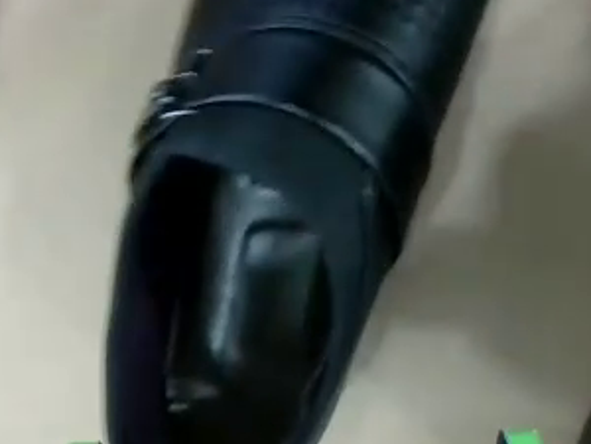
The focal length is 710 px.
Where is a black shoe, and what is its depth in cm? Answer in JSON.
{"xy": [284, 145], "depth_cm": 15.6}
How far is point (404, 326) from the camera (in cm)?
25.7
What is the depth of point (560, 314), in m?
0.242
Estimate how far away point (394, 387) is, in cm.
26.4
